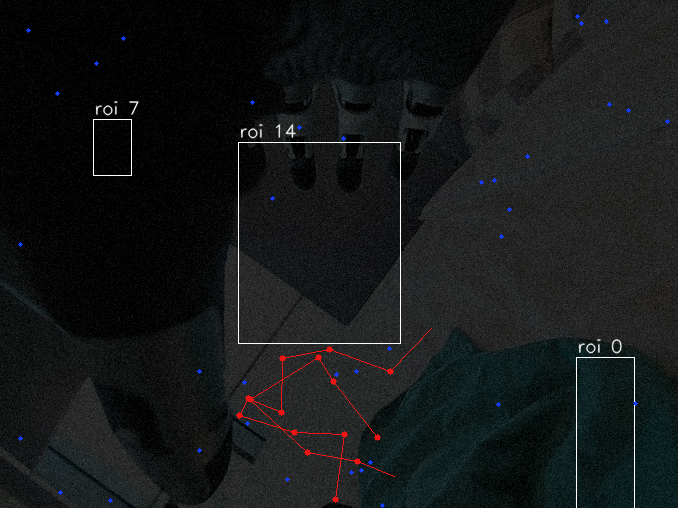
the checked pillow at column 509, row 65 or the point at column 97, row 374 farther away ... The checked pillow at column 509, row 65.
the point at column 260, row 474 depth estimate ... 85.2 cm.
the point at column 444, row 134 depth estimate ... 132.7 cm.
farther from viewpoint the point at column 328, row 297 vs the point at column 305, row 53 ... The point at column 328, row 297.
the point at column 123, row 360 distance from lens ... 6.1 cm.
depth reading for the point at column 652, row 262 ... 22.7 cm.
